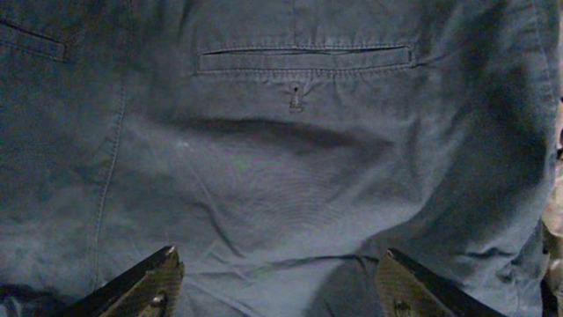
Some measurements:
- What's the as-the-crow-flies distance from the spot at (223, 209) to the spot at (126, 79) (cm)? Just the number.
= 12.7
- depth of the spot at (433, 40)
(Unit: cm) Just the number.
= 19.3
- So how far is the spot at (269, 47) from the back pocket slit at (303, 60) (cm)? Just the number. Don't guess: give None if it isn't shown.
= 2.6
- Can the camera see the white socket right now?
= no
